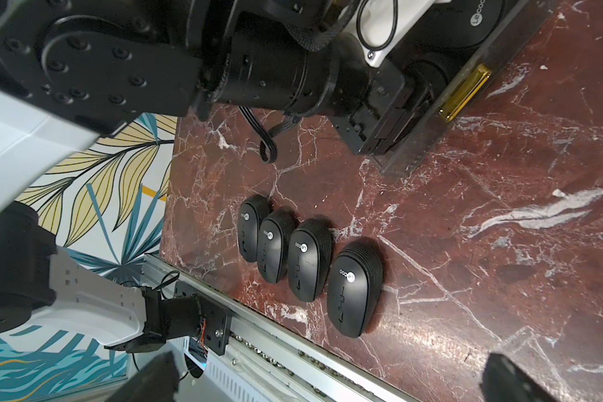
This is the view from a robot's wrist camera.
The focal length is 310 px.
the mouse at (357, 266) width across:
2in.
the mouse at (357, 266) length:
4in.
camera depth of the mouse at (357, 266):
13in.
